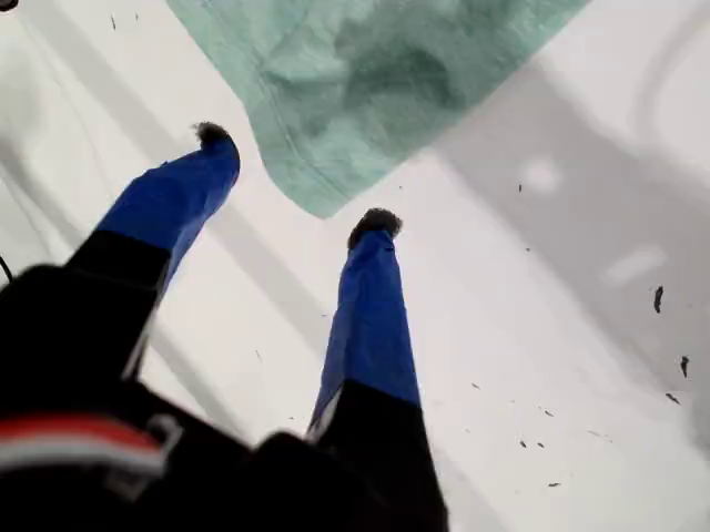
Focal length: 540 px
Is point x=591, y=413 more distant from the camera than 20 centimeters? Write 1 for yes and 0 for no. 1
Work out how far point x=422, y=289 is from the camera's viewpoint. (Unit: cm) Number only. 27.3
Looking at this photo, is point x=584, y=213 or point x=565, y=350 farther from where the picture was taken? point x=565, y=350
Estimate the true distance between point x=565, y=350 and point x=645, y=439. (Unit: cm) Number only. 5.1
In this picture, how far from the camera is point x=629, y=297 (cm)? Number only. 21.7
What distance separates point x=686, y=362 from the camera (cm)? Number only. 21.8
